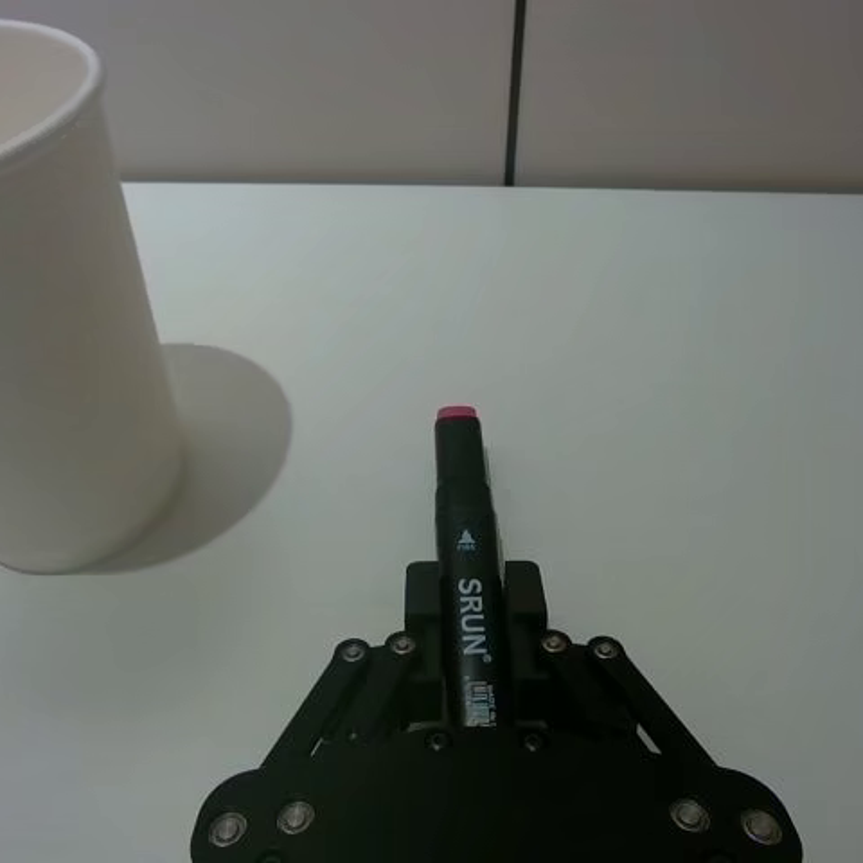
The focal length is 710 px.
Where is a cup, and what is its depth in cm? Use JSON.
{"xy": [11, 400], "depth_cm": 14.5}
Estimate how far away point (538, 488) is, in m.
0.207
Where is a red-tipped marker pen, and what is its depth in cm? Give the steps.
Position in the image: (479, 678)
Opposite edges: (439, 568), (500, 564)
Size in pixels = sqrt((500 - 439)^2 + (568 - 564)^2) = 61 px
Physical size: about 1.4 cm
Distance = focal length * physical size / size in pixels = 710 * 1.4 / 61 = 16.3 cm
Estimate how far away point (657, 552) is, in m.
0.193
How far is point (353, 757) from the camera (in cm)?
11.2
